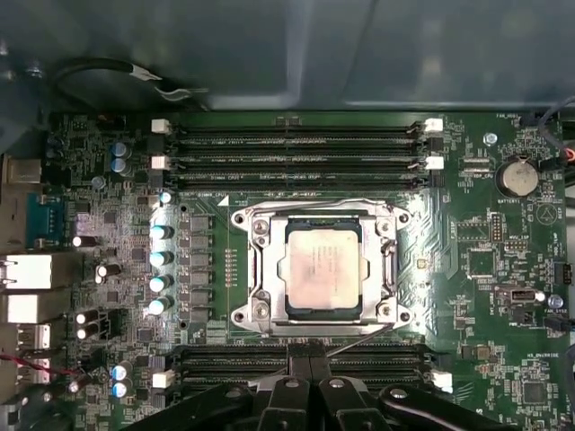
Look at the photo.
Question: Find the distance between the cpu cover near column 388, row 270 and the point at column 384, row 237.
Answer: about 0.019 m

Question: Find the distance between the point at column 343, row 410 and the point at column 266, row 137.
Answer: about 0.151 m

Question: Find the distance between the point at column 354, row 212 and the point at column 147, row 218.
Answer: about 0.118 m

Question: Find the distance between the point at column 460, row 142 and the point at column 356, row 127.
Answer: about 0.062 m

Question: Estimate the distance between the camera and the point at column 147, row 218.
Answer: about 0.204 m

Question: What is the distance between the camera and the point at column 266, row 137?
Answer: about 0.205 m

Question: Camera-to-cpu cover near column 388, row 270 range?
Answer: about 0.197 m

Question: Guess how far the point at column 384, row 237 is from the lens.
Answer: about 0.199 m

